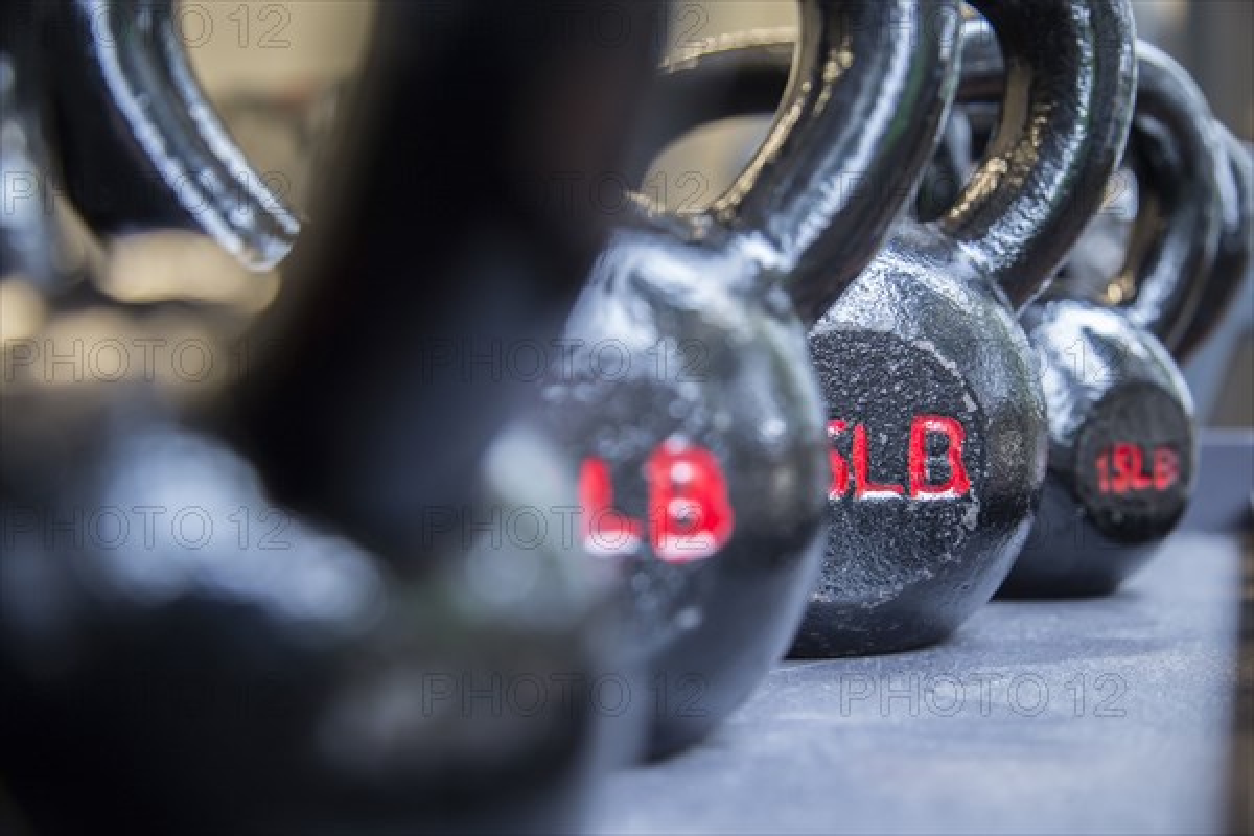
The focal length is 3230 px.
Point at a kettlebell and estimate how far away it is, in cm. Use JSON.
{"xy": [1123, 350], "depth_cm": 120.9}
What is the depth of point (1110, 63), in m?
1.059
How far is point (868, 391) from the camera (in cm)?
102.9
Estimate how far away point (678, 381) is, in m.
0.858
